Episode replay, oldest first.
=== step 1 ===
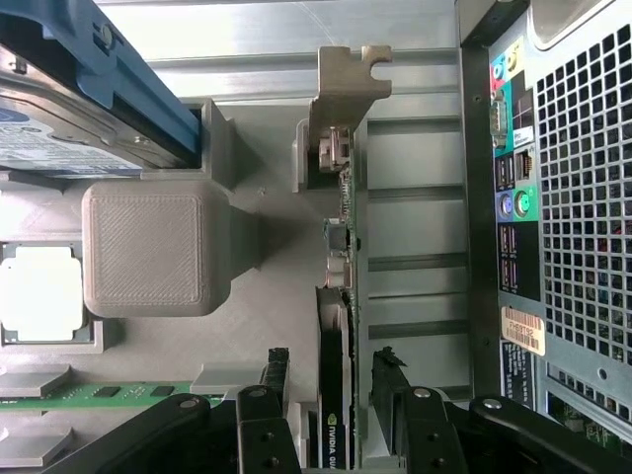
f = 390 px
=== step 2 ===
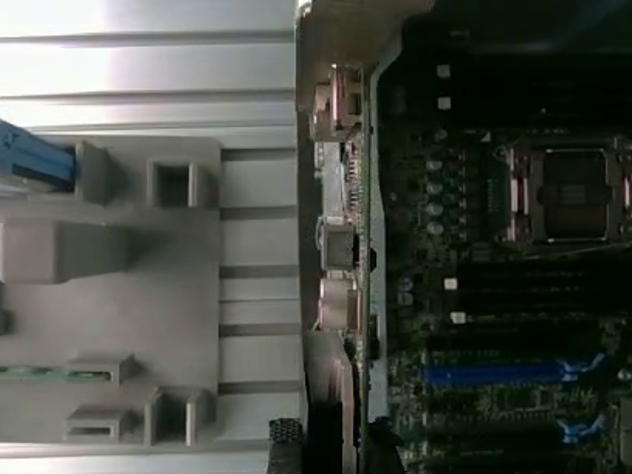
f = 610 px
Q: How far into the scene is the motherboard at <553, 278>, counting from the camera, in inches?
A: 15.8 inches
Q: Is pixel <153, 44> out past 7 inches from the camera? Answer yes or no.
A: yes
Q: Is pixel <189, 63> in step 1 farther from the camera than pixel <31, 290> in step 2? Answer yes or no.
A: no
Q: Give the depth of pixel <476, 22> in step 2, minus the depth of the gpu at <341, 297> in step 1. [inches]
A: 7.3 inches
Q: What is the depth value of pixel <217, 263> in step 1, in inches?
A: 3.3 inches
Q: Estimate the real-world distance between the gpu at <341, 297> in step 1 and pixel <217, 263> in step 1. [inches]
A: 3.0 inches
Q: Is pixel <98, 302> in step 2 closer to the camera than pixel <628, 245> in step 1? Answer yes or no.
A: no
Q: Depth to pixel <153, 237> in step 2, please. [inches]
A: 16.0 inches
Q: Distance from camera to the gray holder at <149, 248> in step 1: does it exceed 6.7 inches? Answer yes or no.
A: no
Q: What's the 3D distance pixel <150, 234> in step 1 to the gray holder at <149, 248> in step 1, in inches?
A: 0.1 inches
